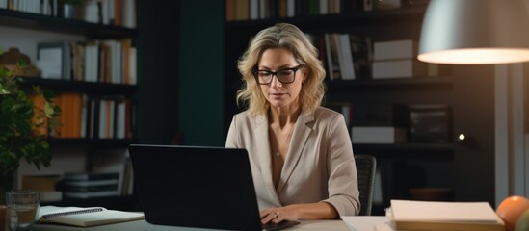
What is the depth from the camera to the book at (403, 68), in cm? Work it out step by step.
Edges: (372, 69), (427, 67)
Physical span across the line of sight ≈ 29.1 cm
Span in pixels = √((427 − 372)² + (69 − 67)²) = 55 px
Focal length ≈ 760 px
Distance = focal length × physical span ÷ span in pixels = 760 × 29.1 ÷ 55 = 402.1 cm
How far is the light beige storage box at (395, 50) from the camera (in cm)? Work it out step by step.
Edges: (373, 51), (417, 48)
Physical span across the line of sight ≈ 23.0 cm
Span in pixels = √((417 − 373)² + (51 − 48)²) = 44 px
Distance = focal length × physical span ÷ span in pixels = 760 × 23.0 ÷ 44 = 397.3 cm
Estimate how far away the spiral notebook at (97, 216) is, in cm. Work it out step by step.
Edges: (38, 215), (143, 218)
Physical span across the line of sight ≈ 29.9 cm
Span in pixels = √((143 − 38)² + (218 − 215)²) = 105 px
Distance = focal length × physical span ÷ span in pixels = 760 × 29.9 ÷ 105 = 216.4 cm
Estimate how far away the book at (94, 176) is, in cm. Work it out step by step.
Edges: (62, 177), (119, 176)
Physical span across the line of sight ≈ 30.3 cm
Span in pixels = √((119 − 62)² + (177 − 176)²) = 57 px
Distance = focal length × physical span ÷ span in pixels = 760 × 30.3 ÷ 57 = 404.0 cm
